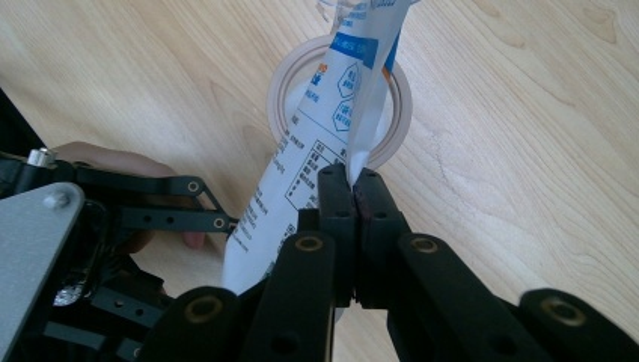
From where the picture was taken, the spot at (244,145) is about 0.268 meters away.
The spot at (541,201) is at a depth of 0.268 meters.
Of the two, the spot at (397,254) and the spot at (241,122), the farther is the spot at (241,122).
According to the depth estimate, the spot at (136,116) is 0.269 meters from the camera.
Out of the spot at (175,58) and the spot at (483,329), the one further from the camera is the spot at (175,58).
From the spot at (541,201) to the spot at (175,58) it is 0.325 meters.
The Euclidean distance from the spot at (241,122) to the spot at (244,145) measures 0.019 meters.
